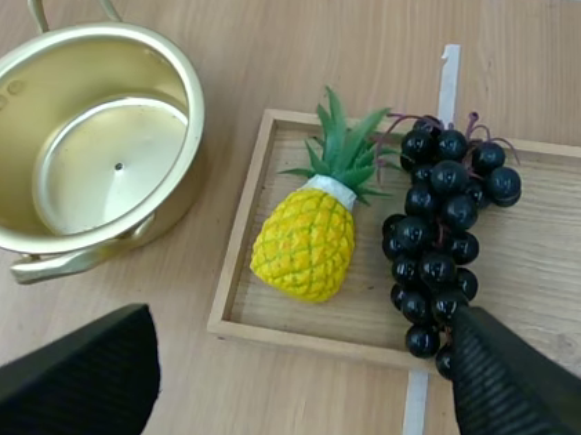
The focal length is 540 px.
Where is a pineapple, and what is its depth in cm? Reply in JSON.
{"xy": [304, 245], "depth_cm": 30.2}
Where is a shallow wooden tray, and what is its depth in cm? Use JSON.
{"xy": [556, 268], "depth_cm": 34.8}
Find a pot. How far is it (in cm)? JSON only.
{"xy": [72, 159], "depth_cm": 39.5}
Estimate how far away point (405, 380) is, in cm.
33.3
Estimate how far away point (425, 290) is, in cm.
30.5
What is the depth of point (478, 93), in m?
0.412
